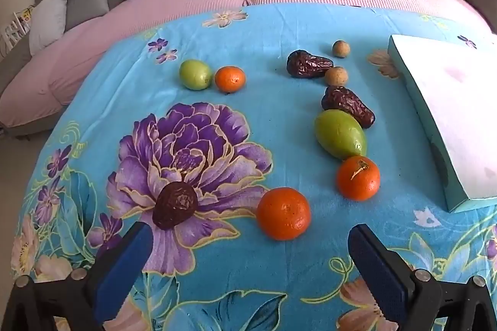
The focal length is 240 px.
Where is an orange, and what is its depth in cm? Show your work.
Position in the image: (283, 211)
Edge pixels: (256, 218), (310, 209)
Size in the image = √((310 − 256)² + (218 − 209)²) = 55 px
Physical size ≈ 3.7 cm
Depth = focal length × physical size / size in the image = 240 × 3.7 / 55 = 16.1 cm
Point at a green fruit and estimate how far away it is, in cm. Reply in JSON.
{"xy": [339, 133], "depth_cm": 17.8}
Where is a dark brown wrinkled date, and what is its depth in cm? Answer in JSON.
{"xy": [307, 66], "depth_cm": 24.2}
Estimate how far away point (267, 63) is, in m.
0.287
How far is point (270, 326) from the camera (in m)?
0.128
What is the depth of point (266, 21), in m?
0.353
